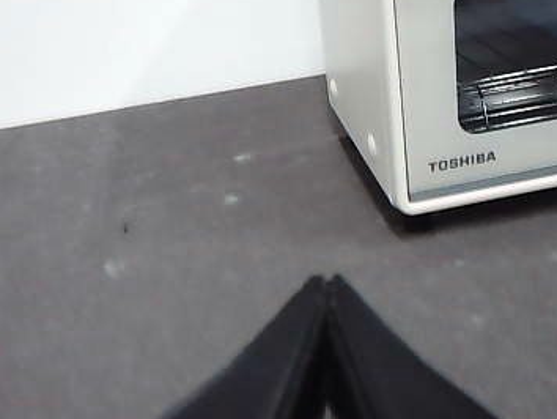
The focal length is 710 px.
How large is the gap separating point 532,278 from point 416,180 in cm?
8.4

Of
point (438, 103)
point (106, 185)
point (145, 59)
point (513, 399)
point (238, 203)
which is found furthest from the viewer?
point (145, 59)

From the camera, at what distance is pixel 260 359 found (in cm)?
9.9

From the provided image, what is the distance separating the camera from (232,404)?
8.8 centimetres

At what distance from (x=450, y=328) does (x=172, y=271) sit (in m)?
0.177

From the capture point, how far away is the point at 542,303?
37.2 centimetres

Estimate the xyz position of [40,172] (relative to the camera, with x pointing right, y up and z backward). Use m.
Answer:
(-0.199, 0.032, -0.614)

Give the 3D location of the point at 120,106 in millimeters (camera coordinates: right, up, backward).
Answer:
(-161, 106, -735)

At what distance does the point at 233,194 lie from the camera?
532 mm

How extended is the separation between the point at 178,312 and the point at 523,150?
0.222m

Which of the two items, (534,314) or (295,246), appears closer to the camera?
(534,314)

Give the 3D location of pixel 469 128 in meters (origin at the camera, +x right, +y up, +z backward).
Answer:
(0.110, 0.047, -0.404)

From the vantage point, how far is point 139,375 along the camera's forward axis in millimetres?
371

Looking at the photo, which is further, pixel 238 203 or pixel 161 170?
pixel 161 170

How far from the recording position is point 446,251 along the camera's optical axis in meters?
0.426

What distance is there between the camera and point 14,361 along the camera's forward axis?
39.5cm

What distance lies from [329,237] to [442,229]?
7.2 cm

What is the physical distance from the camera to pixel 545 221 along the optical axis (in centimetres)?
44.0

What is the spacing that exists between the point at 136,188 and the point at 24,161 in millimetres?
136

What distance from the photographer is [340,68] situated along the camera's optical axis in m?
0.514

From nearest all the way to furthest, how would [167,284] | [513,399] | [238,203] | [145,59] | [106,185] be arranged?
[513,399] → [167,284] → [238,203] → [106,185] → [145,59]

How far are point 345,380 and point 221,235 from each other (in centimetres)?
38.7

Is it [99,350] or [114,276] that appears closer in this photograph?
[99,350]
